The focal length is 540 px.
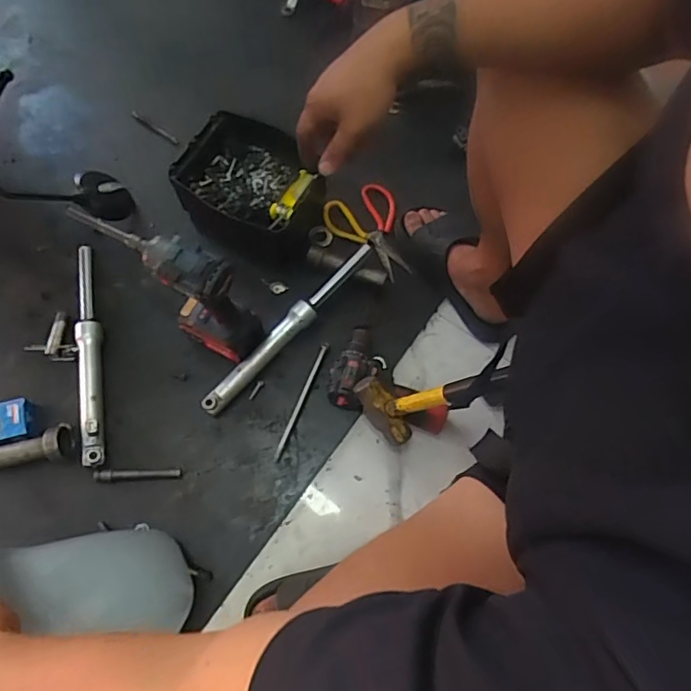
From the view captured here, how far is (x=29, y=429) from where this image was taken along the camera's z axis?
86.2 cm

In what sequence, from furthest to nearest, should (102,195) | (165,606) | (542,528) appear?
1. (102,195)
2. (165,606)
3. (542,528)

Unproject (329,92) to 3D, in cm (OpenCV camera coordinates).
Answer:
(-1.6, -25.0, 53.5)

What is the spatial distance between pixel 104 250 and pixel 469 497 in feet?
2.597

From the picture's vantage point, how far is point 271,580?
819 millimetres

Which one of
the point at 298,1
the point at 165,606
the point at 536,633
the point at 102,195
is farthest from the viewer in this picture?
the point at 298,1

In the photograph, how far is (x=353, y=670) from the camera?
0.743ft

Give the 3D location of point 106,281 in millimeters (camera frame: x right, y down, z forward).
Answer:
(-428, -114, 967)

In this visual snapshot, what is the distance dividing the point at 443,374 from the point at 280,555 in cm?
40.3

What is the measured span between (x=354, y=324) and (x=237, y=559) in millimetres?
423

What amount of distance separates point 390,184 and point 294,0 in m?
0.543

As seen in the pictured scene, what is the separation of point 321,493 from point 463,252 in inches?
18.36

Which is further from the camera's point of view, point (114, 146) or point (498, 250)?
point (114, 146)

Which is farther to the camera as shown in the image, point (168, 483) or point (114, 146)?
point (114, 146)

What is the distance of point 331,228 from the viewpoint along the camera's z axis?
1.037 meters

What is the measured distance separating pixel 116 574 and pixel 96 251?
546 mm

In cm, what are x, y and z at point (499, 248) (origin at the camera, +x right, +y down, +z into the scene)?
(21.6, -13.7, 76.2)

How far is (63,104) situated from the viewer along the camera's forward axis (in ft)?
3.784

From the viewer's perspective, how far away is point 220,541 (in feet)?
2.722

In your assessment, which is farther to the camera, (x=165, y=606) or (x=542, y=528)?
(x=165, y=606)

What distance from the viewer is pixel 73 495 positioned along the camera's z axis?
33.46 inches

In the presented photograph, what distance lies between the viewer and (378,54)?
50.6 centimetres

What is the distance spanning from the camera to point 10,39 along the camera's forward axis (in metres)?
1.163
